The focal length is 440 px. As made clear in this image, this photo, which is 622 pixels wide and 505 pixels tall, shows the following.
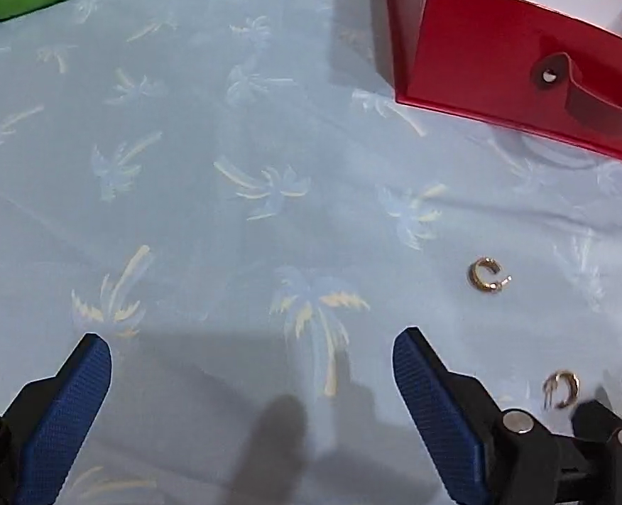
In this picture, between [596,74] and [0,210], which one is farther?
[596,74]

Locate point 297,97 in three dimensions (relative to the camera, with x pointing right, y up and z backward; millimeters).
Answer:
(-7, 98, -268)

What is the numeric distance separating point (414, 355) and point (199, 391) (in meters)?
0.089

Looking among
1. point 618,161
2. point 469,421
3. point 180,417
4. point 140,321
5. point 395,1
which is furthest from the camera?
point 395,1

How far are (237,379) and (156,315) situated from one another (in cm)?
4.4

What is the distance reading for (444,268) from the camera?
0.666ft

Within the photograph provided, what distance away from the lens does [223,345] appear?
170 mm

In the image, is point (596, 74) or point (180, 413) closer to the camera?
point (180, 413)

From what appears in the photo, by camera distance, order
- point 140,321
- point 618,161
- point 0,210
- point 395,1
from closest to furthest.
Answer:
point 140,321 < point 0,210 < point 618,161 < point 395,1

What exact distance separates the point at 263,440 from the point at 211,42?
278 mm

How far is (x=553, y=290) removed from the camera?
20.2 centimetres

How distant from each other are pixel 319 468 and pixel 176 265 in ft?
0.348

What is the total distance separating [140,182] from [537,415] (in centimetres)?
22.4

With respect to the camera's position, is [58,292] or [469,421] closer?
[469,421]

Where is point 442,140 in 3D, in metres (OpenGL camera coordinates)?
(0.083, 0.067, -0.258)

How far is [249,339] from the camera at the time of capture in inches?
6.80

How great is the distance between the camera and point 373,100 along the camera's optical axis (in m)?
0.275

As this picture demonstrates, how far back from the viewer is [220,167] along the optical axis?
0.225 m

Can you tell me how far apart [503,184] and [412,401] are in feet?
0.591

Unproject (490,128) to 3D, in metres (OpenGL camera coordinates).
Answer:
(0.125, 0.081, -0.273)

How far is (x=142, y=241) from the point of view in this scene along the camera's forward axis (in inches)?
7.61

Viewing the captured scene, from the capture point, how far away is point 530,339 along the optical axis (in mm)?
185

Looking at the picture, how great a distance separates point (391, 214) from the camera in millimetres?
219
